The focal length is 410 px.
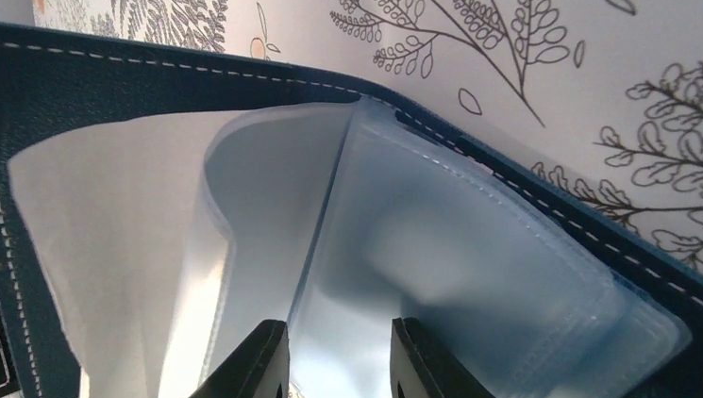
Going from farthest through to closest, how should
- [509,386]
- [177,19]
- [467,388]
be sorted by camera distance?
[177,19] → [509,386] → [467,388]

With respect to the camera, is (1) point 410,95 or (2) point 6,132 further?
(1) point 410,95

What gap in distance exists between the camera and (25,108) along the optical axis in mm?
66

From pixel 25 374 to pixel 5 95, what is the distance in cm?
7.1

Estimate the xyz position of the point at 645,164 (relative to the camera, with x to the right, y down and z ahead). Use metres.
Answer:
(0.044, -0.005, 0.062)

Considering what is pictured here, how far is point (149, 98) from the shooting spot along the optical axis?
7.5 cm

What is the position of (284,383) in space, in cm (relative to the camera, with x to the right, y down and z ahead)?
(-1.5, 4.2, 9.1)

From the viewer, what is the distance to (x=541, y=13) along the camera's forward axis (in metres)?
0.07

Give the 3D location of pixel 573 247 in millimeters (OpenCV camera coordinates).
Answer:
(37, 8, 68)

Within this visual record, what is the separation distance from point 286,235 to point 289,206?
1.0 centimetres

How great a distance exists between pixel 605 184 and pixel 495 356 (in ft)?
0.13

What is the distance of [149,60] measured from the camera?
7.2 centimetres

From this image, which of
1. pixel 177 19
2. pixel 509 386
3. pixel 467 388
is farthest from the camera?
pixel 177 19

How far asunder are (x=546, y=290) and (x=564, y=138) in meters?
0.03

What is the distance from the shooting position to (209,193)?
0.08 m

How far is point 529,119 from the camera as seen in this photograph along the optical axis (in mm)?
72

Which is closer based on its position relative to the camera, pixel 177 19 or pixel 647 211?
pixel 647 211

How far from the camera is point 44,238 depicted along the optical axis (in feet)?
0.25

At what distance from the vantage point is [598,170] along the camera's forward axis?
0.07m

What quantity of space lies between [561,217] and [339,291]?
63 millimetres

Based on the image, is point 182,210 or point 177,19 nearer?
point 182,210

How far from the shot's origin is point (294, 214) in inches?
4.02

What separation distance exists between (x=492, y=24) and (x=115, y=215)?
0.08 metres
